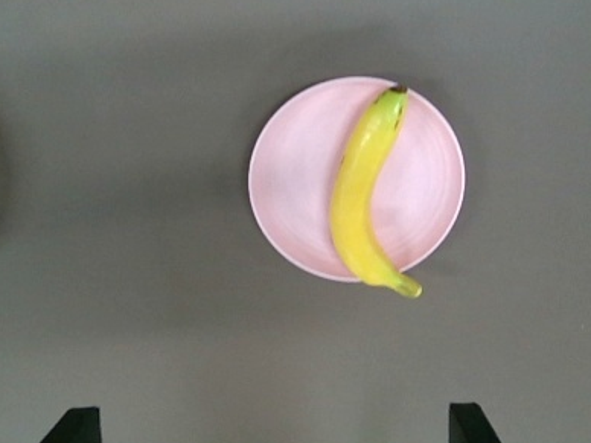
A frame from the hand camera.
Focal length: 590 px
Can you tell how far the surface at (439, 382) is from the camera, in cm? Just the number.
65.6
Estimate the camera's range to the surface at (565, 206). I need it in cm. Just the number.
56.5
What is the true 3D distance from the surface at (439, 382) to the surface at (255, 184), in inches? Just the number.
12.1
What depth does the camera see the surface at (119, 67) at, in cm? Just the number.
53.8
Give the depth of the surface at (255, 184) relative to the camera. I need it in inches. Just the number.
21.8
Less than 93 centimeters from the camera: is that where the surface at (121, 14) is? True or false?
true
